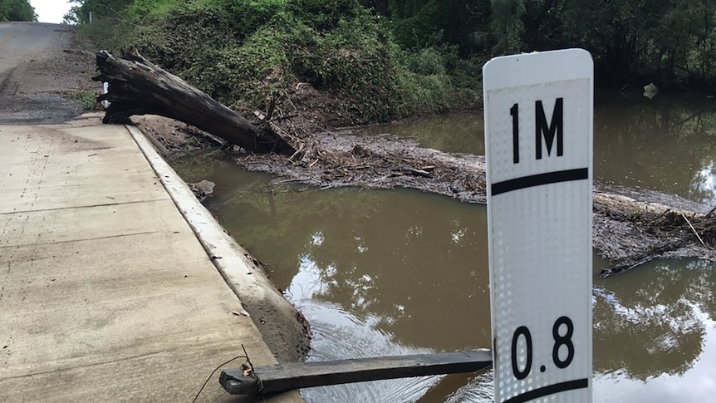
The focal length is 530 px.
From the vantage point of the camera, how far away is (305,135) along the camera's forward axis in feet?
37.6

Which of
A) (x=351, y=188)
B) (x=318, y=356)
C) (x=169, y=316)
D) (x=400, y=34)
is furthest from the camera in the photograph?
(x=400, y=34)

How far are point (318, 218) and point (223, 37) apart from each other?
9712mm

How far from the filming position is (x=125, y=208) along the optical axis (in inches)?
201

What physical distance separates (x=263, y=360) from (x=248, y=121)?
26.0 ft

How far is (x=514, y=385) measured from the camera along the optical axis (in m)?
1.38

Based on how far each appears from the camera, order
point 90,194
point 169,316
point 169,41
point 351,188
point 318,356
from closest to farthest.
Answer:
1. point 169,316
2. point 318,356
3. point 90,194
4. point 351,188
5. point 169,41

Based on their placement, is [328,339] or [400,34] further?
[400,34]

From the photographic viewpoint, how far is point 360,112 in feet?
48.4

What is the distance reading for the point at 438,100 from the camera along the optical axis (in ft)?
56.2

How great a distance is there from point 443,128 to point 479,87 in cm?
510

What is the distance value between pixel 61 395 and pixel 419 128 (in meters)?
12.7

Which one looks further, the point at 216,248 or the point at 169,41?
the point at 169,41

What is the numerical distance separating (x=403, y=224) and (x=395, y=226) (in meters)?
0.11

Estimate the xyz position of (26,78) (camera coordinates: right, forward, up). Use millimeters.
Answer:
(-9372, 15094, 3481)

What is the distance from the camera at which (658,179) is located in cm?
885

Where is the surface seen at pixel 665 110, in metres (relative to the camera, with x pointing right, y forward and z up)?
(10.41, 18.03, 3.06)

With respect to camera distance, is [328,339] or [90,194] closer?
[328,339]

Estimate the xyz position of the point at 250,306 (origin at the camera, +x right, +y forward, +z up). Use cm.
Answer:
(-71, 349, -69)

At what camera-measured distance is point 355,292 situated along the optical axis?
5.07m

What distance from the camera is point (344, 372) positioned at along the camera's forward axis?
2.73 m

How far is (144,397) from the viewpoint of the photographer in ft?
8.02

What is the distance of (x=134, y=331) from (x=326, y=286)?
7.94 ft
